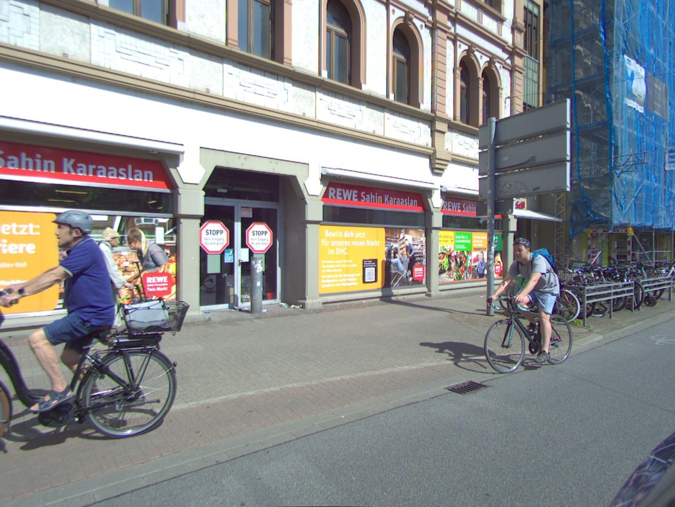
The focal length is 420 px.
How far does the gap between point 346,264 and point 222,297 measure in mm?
3169

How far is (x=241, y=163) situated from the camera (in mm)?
8500

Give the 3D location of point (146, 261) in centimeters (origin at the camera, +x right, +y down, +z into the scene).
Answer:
(-348, 15, 752)

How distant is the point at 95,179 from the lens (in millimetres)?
6970

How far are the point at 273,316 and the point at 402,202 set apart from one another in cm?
540

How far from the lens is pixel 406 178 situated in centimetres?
1149

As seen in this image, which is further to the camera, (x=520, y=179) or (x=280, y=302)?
(x=280, y=302)

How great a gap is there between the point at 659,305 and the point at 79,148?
46.1 ft

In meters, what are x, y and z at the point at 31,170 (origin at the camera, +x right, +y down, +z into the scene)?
(-4.79, -1.25, 6.38)

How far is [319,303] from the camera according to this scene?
978cm

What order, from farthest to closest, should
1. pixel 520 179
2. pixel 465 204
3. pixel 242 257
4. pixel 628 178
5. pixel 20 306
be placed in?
pixel 628 178 → pixel 465 204 → pixel 242 257 → pixel 520 179 → pixel 20 306

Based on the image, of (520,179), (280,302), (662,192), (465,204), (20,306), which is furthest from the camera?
(662,192)

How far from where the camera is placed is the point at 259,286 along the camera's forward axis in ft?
28.7

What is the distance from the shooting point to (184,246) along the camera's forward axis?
7.77m

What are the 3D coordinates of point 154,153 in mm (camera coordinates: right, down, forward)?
(-3291, -1723, 7410)

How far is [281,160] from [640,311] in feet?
30.5

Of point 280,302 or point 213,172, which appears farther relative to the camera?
point 280,302

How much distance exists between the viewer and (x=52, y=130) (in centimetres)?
617

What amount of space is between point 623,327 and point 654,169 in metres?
16.1

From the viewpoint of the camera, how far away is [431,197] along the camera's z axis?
1256 cm

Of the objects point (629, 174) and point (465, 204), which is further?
point (629, 174)

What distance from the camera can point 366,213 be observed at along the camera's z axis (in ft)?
49.7

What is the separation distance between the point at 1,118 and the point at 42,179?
3.16 ft
